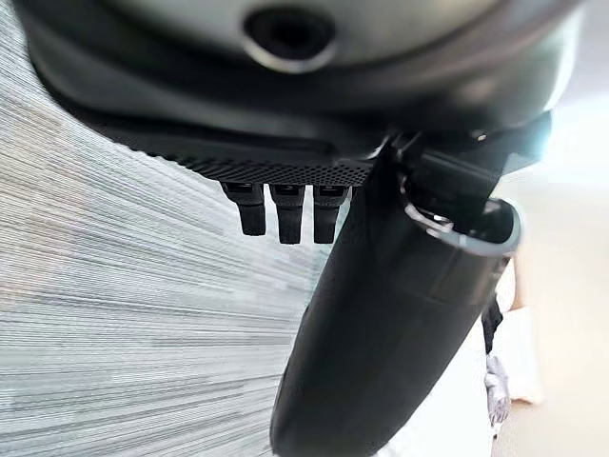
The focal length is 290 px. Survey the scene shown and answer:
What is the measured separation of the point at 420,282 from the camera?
60 mm

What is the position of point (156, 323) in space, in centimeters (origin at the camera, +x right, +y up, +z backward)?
(-36.5, -18.9, -65.2)

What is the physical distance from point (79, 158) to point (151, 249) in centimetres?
21.2

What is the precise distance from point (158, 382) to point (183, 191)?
44.2 centimetres

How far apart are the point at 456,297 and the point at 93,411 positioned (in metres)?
0.772

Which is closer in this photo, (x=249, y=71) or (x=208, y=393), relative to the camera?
(x=249, y=71)

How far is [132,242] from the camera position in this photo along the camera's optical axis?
0.601m

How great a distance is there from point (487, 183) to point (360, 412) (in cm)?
6.6

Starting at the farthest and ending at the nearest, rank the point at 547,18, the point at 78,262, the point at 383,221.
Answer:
1. the point at 78,262
2. the point at 383,221
3. the point at 547,18

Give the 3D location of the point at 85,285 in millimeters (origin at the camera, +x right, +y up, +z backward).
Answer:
(-442, -87, -547)

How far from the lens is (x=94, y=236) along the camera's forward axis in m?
0.552

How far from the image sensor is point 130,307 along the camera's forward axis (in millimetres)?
608

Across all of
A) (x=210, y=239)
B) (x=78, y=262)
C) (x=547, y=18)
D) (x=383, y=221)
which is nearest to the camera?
(x=547, y=18)

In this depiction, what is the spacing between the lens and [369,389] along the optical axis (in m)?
0.075

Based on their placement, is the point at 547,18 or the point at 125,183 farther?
the point at 125,183

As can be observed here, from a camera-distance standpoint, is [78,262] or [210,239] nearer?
[78,262]

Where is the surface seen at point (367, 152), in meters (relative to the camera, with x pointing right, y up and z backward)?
(0.010, 0.018, -0.061)

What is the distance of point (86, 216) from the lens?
53.9 cm

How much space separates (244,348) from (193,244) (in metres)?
0.346

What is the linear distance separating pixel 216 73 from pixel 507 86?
47mm

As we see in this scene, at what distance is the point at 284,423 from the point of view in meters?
0.090

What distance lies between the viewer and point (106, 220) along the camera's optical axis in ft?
1.849

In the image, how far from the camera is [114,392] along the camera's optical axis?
0.598 metres
